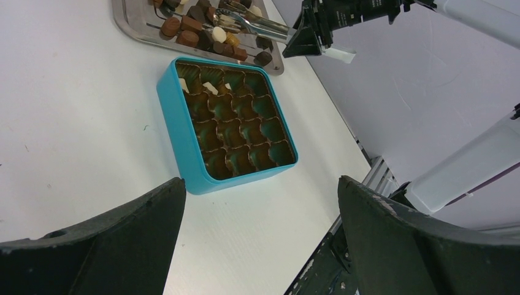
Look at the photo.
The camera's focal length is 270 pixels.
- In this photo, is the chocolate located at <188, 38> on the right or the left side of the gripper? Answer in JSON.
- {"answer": "left"}
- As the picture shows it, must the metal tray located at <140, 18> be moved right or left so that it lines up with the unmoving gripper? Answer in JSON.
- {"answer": "right"}
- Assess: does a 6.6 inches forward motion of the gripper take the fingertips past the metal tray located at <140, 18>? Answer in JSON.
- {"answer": false}
